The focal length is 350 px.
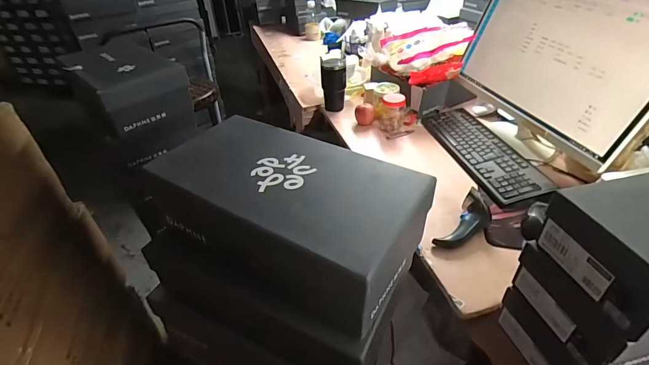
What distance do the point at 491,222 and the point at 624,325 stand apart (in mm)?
384

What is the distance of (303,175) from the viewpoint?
0.386 meters

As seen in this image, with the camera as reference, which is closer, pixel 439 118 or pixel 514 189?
pixel 514 189

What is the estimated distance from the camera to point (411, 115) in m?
1.169

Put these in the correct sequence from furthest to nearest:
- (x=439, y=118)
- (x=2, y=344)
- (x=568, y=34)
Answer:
(x=439, y=118)
(x=568, y=34)
(x=2, y=344)

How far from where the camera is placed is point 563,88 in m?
0.826

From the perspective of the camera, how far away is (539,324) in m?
0.508

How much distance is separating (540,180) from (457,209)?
212 mm

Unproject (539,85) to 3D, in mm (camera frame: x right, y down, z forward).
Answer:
(541, -245, 876)

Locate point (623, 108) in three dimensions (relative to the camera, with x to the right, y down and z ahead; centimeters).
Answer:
(60.8, -15.1, 71.0)

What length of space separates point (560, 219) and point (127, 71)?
79.3 cm

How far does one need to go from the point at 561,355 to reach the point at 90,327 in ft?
3.263

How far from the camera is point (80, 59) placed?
2.864 feet

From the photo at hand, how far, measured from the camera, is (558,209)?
448 millimetres

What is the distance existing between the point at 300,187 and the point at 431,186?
5.56 inches

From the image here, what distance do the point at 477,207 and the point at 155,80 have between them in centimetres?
70.9

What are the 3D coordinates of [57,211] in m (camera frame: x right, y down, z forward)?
(-0.663, 0.071, 0.867)

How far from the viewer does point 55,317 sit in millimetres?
735

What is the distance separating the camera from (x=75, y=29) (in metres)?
1.676

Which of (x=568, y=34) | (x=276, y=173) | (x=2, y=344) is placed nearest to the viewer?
(x=276, y=173)

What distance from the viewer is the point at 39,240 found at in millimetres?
766

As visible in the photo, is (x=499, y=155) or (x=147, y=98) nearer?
(x=147, y=98)

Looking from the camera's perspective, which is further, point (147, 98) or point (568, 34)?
point (568, 34)
